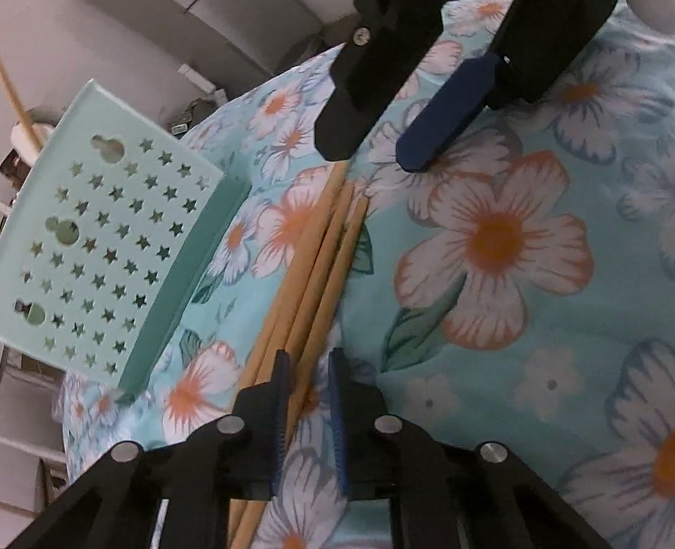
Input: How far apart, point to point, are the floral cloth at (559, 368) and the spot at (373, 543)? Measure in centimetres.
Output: approx 7.1 cm
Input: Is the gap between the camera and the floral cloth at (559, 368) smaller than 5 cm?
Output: no
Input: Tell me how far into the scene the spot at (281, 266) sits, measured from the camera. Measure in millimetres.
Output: Approximately 163 mm.
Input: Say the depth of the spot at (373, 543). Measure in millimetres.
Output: The camera is 77 mm from the spot at (373, 543).
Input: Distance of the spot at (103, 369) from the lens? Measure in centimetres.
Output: Looks like 19.5 cm.
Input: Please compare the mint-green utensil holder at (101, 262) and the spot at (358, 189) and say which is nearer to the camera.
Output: It looks like the spot at (358, 189) is nearer.
